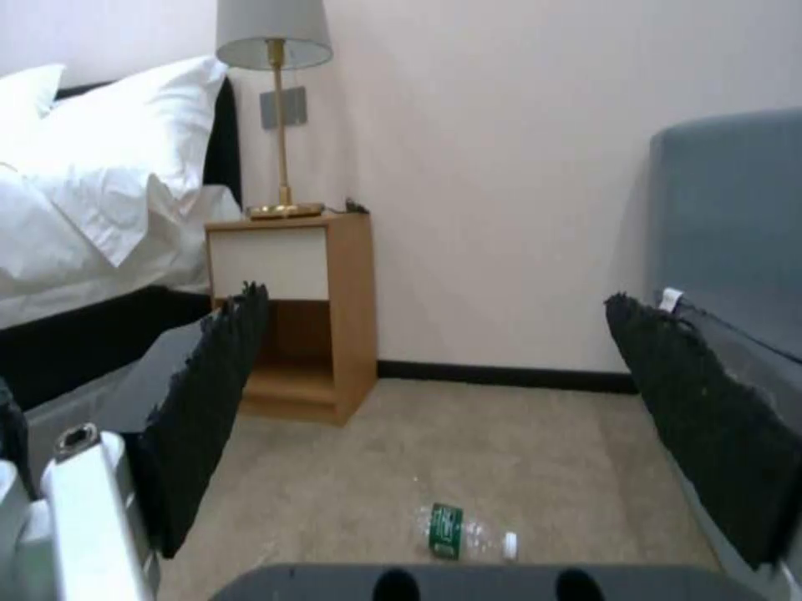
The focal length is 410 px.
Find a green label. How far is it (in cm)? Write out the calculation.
Pixel: (447, 518)
Edges: (429, 530), (460, 532)
Apparent span = √((460 - 429)² + (532 - 530)²) = 31 px
True span ≈ 5.3 cm
Depth = focal length · true span / apparent span = 410 · 5.3 / 31 = 70.1 cm
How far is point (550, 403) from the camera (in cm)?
118.7
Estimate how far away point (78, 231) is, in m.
0.84
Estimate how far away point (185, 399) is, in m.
0.08
